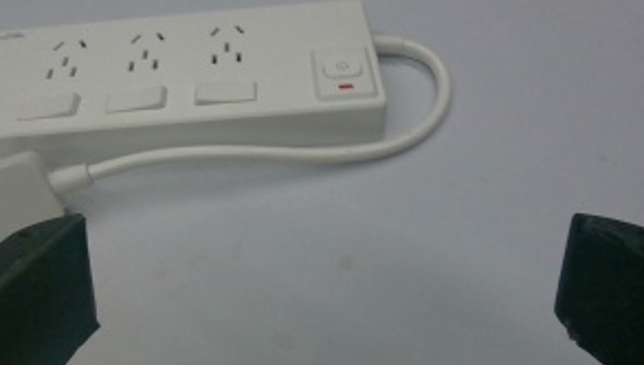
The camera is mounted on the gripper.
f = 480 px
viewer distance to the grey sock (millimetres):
grey sock not visible
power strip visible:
true
